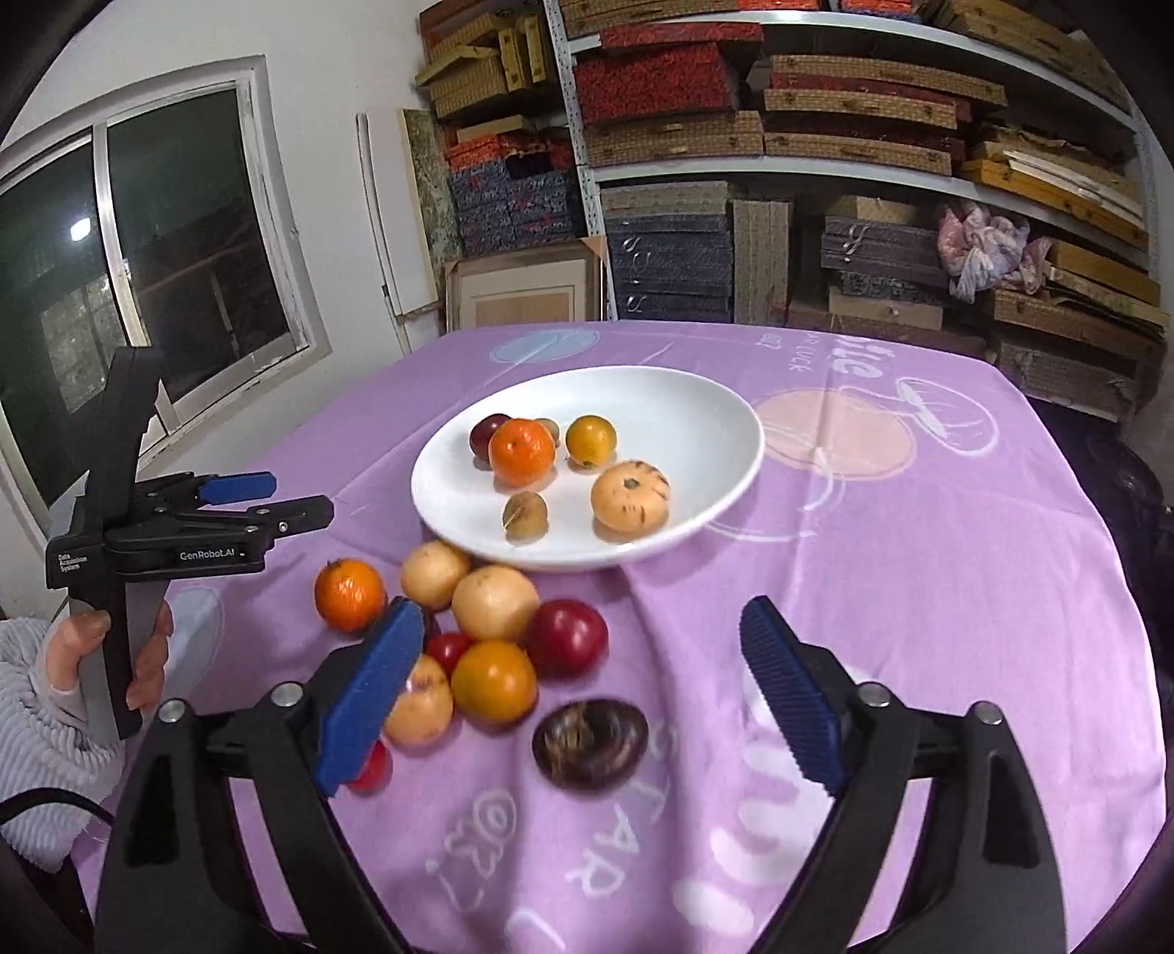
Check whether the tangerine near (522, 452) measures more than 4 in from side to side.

Nope.

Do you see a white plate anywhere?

Yep.

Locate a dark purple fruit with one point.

(589, 743)

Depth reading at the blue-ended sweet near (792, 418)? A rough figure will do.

No blue-ended sweet in view, so I can't say.

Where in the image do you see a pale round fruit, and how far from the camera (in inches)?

(629, 494), 10 in

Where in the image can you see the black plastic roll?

I don't see any black plastic roll in this image.

